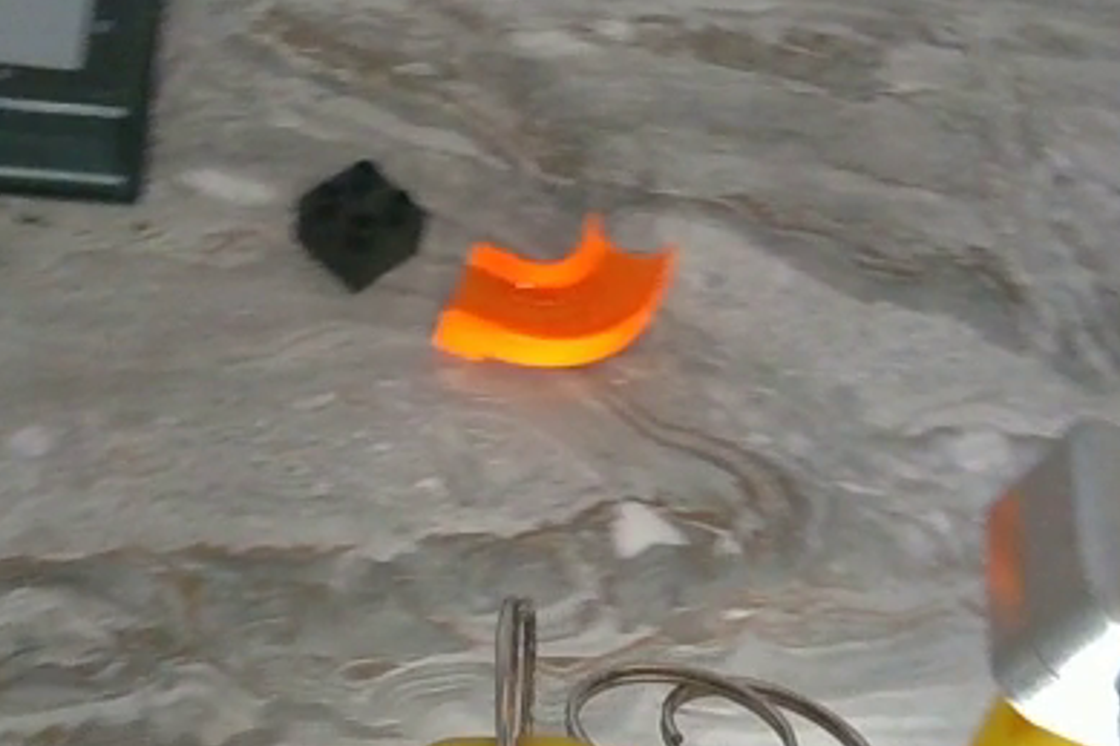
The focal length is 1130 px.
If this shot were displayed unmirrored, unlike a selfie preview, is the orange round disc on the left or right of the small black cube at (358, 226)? Right.
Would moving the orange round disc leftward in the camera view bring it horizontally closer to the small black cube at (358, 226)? Yes.
